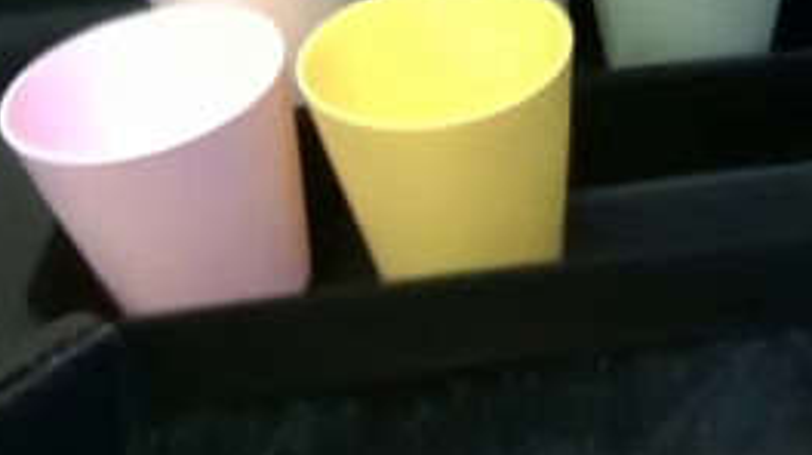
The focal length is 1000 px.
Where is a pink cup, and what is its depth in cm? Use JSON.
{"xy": [183, 75], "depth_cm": 31.8}
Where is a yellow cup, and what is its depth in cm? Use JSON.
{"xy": [435, 63], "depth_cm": 32.1}
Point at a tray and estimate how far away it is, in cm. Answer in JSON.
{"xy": [764, 167], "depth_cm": 36.4}
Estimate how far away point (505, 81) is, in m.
0.318
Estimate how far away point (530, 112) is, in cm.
26.2
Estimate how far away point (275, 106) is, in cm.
28.5
